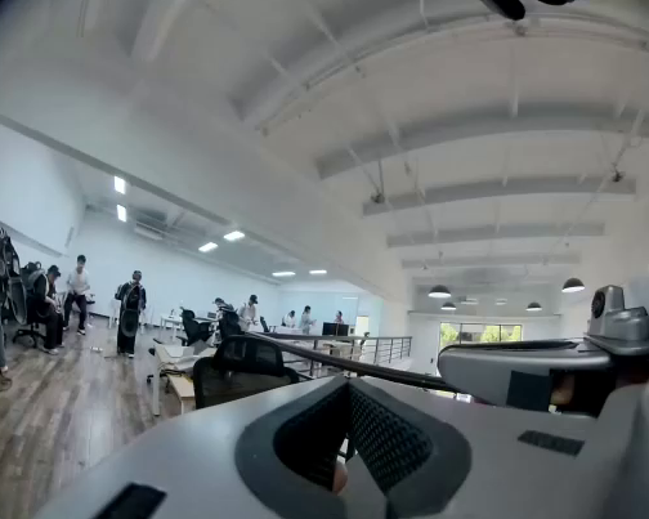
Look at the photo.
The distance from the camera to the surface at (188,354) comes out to 1.2 m.
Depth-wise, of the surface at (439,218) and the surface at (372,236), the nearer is the surface at (439,218).
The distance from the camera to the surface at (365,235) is 4.3 m.
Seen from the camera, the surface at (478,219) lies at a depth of 3.4 m.
